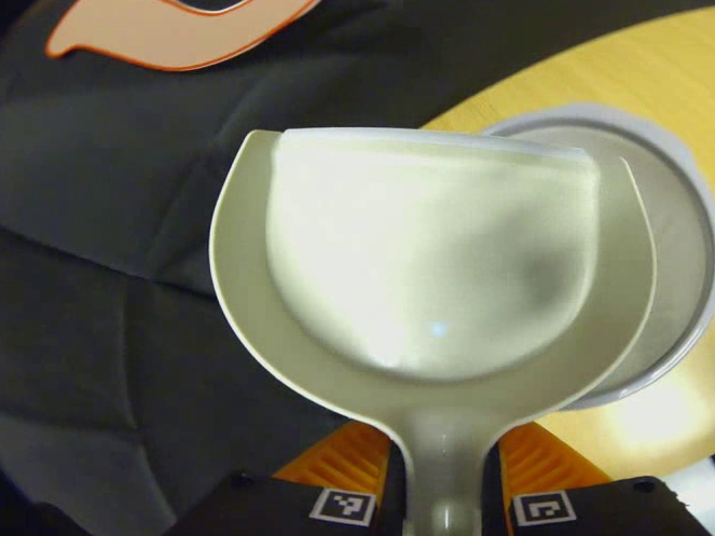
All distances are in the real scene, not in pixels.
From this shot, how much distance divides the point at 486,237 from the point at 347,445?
0.396 ft

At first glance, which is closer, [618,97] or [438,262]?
[438,262]

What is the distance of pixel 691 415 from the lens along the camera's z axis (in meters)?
0.217

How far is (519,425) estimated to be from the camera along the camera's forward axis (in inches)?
4.08

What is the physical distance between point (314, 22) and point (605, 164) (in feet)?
0.979

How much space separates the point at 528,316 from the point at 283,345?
0.112 m

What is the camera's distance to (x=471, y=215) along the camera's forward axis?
0.158m

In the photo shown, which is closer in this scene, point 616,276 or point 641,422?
point 616,276

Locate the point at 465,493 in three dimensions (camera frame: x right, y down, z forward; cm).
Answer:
(3.0, 8.5, 8.7)

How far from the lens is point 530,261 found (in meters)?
0.150

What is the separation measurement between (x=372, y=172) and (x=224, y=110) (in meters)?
0.265

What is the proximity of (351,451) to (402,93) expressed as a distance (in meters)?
0.427

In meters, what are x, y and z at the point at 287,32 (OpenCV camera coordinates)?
(-0.086, -0.254, 0.258)

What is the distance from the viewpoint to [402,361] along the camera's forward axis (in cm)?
15.0

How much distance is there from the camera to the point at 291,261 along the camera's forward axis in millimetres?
167

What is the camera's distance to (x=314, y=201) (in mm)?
171

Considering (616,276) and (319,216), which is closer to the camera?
(616,276)

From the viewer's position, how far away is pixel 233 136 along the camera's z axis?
36.2cm

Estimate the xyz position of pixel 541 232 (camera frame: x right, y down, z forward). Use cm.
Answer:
(9.0, -2.0, 15.1)

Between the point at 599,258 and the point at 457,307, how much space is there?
7.8 cm

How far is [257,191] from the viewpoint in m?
0.170

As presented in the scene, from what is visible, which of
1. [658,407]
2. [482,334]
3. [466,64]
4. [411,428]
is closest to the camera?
[411,428]

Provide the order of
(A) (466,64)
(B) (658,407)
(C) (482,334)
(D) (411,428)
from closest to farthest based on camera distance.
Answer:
(D) (411,428) → (C) (482,334) → (B) (658,407) → (A) (466,64)
